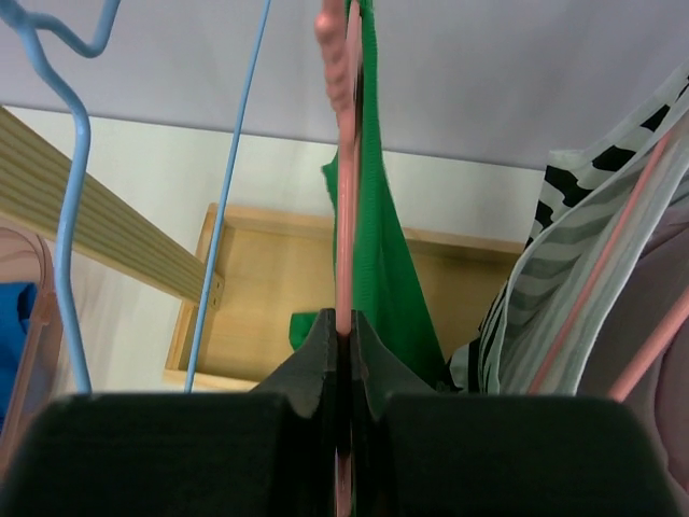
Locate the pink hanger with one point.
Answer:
(342,162)

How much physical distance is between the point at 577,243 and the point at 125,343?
0.540 m

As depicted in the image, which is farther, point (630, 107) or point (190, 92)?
point (190, 92)

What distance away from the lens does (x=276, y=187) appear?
0.634 metres

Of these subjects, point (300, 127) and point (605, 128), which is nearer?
point (605, 128)

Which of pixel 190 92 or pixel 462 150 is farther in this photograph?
pixel 462 150

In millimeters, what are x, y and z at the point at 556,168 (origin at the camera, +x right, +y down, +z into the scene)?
(165, -75, 333)

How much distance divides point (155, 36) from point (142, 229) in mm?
293

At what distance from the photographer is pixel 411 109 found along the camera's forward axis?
56.2cm

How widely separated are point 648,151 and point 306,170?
0.478 metres

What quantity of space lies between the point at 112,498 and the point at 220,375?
1.795 ft

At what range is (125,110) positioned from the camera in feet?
2.125

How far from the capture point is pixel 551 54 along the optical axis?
0.446 m

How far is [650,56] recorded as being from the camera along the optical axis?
43.3cm

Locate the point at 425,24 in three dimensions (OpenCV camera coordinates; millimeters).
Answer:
(79, -246, 431)

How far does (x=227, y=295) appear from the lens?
1.880 feet

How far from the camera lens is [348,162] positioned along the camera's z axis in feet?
0.377

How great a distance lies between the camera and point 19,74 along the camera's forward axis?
1.956ft
